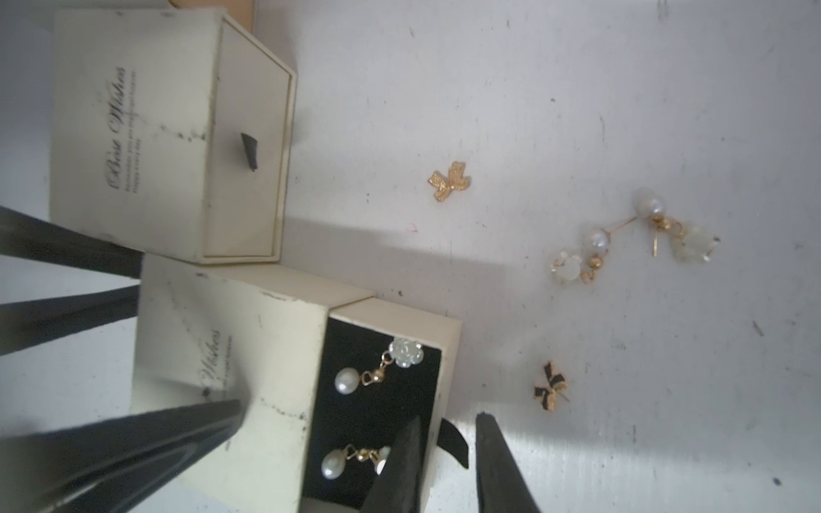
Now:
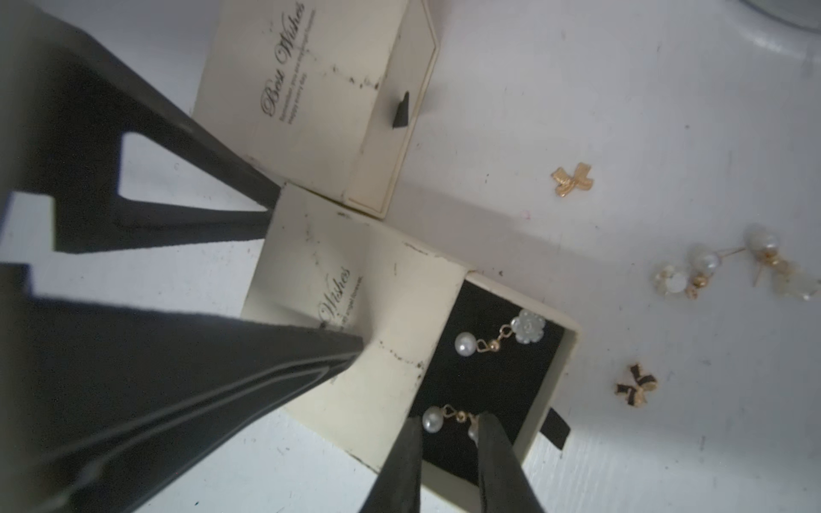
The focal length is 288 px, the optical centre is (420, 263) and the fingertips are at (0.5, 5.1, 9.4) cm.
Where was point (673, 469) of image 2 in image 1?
[610, 465]
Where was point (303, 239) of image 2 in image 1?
[171, 307]
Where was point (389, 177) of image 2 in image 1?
[273, 218]
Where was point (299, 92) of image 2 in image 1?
[137, 159]
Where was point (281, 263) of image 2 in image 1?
[156, 336]
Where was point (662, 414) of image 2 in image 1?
[586, 411]
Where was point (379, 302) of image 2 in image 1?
[252, 359]
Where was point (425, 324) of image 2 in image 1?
[298, 373]
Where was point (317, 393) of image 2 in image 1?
[211, 463]
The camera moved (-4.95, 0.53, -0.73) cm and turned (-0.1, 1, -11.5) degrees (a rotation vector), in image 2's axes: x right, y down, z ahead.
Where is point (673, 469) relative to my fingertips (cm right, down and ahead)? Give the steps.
Match in image 1: (610, 465)
Lens distortion: small
Without the rotation = (610, 465) rotated by (0.1, -1, 11.5) degrees = (559, 495)
Parallax in x = 559 - 673 = -114 px
Pixels from centre = 559 - 420 = 139 px
Depth = (focal length × move right - pixels from centre × move ahead) / parallax = (288 × (-4.95) - 139 × (-0.73)) / (-114) = (-1425.6 - (-101.47)) / (-114) = -1324.13 / (-114) = 11.6 cm
Right of the camera ≈ 10.2 cm
Down from the camera ≈ 7.8 cm
From the fingertips = (right, down, depth) - fingertips = (10.2, 7.8, 11.6) - (0.5, 5.1, 9.4) = (9.7, 2.7, 2.2) cm
If I closed now, would that point be between the fingertips? no
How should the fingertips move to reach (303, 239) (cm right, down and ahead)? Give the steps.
Match in image 1: (171, 307)
Lens distortion: small
Without the rotation = (171, 307) rotated by (0.1, -1, 11.5) degrees = (158, 255)
Parallax in x = 158 - 303 = -145 px
Pixels from centre = 158 - 420 = -262 px
Depth = (focal length × move right - pixels from centre × move ahead) / parallax = (288 × (-4.95) - (-262) × (-0.73)) / (-145) = (-1425.6 - 191.26) / (-145) = -1616.86 / (-145) = 11.2 cm
Right of the camera = (x - centre x) × depth / focal length = (303 - 420) × 11.2 / 288 = -4.5 cm
Down from the camera = (y - centre y) × depth / focal length = (239 - 263) × 11.2 / 288 = -0.9 cm
From the fingertips = (right, down, depth) - fingertips = (-4.5, -0.9, 11.2) - (0.5, 5.1, 9.4) = (-5.0, -6.0, 1.8) cm
If I closed now, would that point be between the fingertips? no
